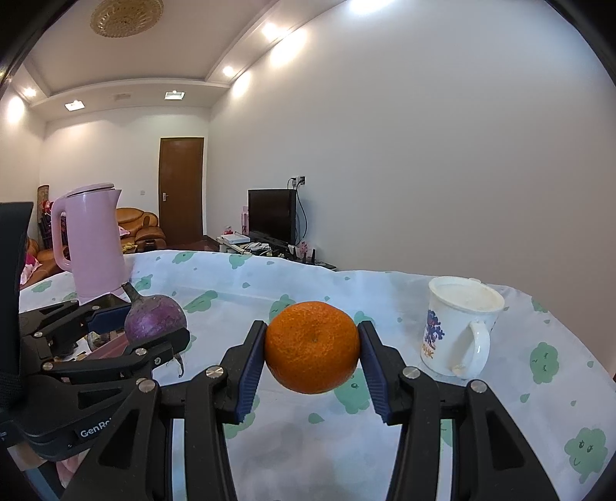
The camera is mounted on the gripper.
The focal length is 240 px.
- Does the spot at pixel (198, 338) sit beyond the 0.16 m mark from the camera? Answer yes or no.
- yes
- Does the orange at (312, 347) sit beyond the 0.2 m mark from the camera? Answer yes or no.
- no
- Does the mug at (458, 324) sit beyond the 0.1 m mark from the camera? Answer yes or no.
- yes
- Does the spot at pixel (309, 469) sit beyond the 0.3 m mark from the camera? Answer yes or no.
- no
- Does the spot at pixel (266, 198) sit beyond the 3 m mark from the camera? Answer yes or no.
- no
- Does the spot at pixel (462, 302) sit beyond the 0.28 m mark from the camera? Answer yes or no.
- no
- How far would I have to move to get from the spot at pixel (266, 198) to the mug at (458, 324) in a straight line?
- I get 2.006 m.
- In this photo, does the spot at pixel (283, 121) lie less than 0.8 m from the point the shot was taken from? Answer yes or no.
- no
